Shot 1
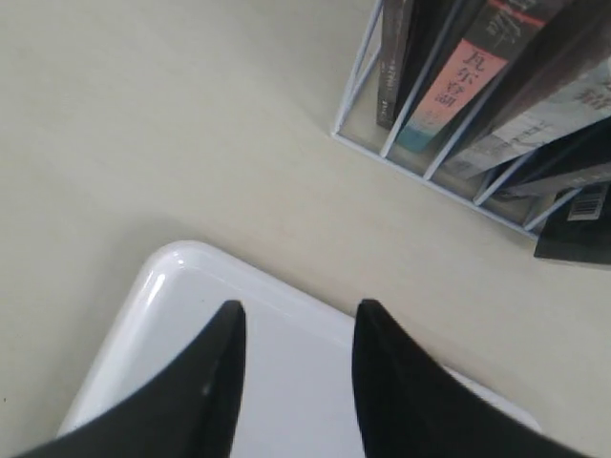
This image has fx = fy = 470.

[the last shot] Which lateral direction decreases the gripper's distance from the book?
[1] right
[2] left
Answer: [1]
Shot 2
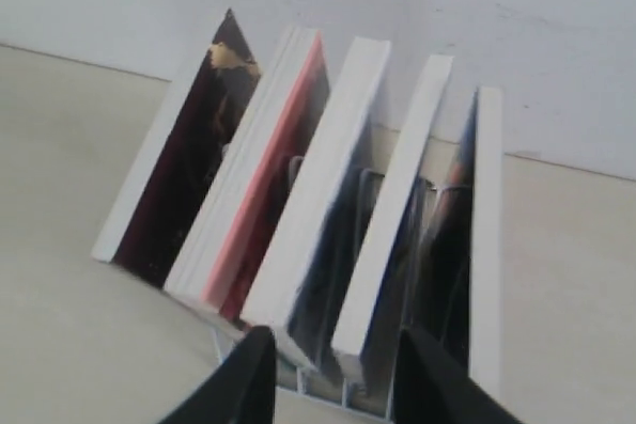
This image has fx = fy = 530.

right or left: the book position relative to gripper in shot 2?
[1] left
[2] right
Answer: [1]
